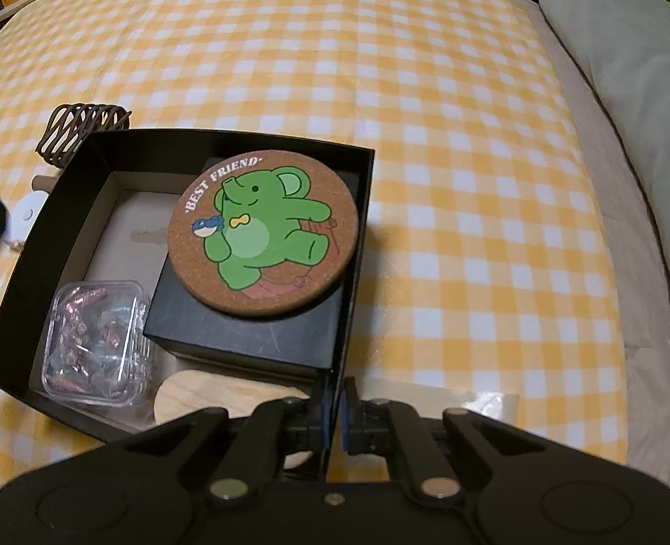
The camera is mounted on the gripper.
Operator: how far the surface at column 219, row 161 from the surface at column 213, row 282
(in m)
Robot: 0.086 metres
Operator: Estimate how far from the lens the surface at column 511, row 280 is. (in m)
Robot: 0.240 metres
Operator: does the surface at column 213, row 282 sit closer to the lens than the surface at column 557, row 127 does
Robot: yep
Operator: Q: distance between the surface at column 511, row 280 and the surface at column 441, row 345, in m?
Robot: 0.076 metres
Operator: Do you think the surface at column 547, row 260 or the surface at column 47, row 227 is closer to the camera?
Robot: the surface at column 47, row 227
